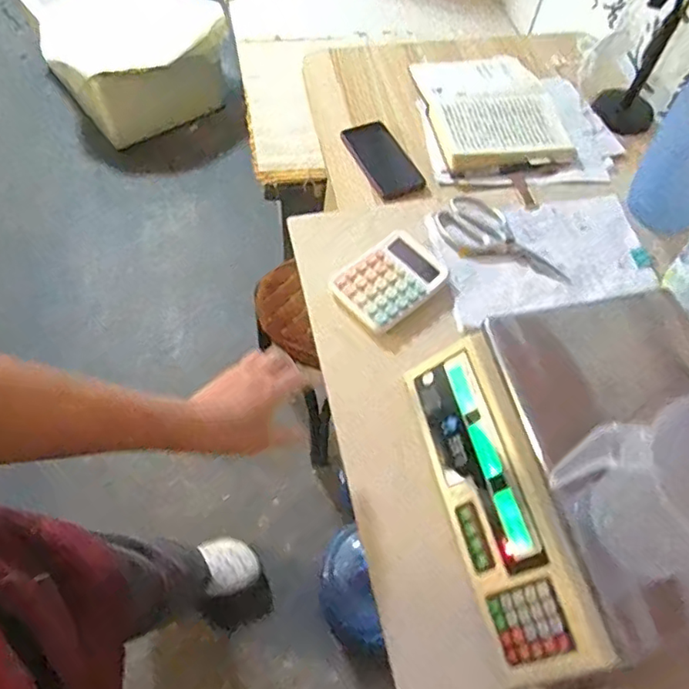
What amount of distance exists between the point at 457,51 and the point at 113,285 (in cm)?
119.5

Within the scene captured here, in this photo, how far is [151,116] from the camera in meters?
1.968

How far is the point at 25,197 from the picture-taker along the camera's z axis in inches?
77.49

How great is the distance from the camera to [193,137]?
2.085 meters

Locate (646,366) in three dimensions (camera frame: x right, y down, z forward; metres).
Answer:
(0.329, 0.024, 0.626)

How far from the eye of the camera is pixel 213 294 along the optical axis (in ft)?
5.474

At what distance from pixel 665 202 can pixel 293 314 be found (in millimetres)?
659

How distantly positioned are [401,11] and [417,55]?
0.844 m

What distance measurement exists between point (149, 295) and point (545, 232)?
1246 mm

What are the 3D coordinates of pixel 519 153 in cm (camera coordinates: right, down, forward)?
(27.6, -30.2, 90.9)

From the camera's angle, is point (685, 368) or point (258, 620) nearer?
point (685, 368)

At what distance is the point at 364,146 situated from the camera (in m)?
0.930

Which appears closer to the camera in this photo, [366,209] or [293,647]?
[366,209]

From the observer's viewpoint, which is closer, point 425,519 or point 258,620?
point 425,519

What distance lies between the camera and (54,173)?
2.009 m

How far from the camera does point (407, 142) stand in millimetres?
940

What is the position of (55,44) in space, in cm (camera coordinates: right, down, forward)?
(-88.8, -92.3, 176.7)

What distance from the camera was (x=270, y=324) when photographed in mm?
1134

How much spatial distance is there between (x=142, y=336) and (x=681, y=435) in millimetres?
1463

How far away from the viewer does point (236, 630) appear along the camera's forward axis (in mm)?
1263

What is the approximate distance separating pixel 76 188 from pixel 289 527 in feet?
4.467

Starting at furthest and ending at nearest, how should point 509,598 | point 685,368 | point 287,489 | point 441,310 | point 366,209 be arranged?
point 287,489, point 366,209, point 441,310, point 685,368, point 509,598

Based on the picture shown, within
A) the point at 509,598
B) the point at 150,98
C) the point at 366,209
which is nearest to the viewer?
the point at 509,598
